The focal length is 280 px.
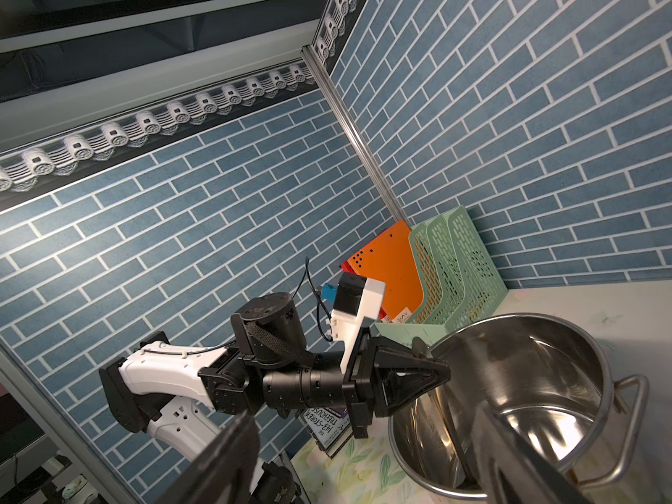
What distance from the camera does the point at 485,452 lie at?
0.079 meters

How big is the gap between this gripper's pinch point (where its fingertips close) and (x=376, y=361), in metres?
0.205

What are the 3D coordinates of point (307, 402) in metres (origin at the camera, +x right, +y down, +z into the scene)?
(-0.030, 0.158, 0.316)

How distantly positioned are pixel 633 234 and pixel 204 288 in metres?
0.991

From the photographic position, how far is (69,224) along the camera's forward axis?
70.2 centimetres

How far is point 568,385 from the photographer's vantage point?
1.208ft

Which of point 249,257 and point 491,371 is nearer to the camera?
point 491,371

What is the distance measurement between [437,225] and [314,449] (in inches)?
25.06

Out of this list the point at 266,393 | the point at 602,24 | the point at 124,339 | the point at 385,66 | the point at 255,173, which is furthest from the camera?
the point at 255,173

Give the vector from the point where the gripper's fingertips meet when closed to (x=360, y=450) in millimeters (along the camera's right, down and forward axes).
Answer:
(48, 355, 519)

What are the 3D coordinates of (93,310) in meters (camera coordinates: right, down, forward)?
(-0.557, 0.128, 0.699)

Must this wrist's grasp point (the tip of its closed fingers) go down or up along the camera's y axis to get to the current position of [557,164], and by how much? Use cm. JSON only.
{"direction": "up", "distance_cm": 22.6}

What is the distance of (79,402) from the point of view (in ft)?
2.196

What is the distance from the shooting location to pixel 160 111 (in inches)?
31.38

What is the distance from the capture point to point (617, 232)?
54.3 centimetres

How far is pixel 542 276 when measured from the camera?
71.7cm

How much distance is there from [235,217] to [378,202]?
467mm

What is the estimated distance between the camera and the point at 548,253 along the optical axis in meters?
0.675

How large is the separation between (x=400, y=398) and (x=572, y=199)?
58.0 cm

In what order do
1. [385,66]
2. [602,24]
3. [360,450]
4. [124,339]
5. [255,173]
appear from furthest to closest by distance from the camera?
[255,173] > [385,66] > [124,339] > [360,450] > [602,24]

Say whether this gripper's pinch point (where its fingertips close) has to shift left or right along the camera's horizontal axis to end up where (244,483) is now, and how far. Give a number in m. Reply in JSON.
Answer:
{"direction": "left", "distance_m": 0.036}

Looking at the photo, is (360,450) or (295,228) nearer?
(360,450)

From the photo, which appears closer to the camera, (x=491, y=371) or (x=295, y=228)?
(x=491, y=371)

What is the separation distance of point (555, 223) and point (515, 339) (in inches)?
14.32

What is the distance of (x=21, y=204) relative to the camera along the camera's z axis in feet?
2.223

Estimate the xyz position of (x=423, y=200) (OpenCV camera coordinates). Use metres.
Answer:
(0.292, -0.154, 0.915)

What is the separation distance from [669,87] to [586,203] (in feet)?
0.685
